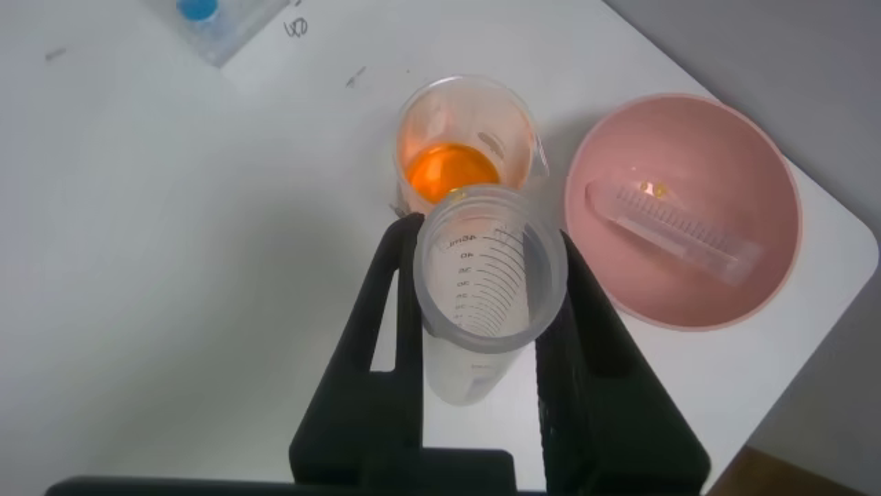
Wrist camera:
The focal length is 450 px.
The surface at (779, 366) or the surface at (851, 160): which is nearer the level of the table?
The surface at (779, 366).
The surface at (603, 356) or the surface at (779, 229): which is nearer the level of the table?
The surface at (779, 229).
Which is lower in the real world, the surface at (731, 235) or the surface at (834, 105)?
The surface at (731, 235).
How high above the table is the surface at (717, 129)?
6.2cm.
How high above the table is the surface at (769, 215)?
6.2cm.
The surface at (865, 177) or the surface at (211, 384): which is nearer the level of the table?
The surface at (211, 384).
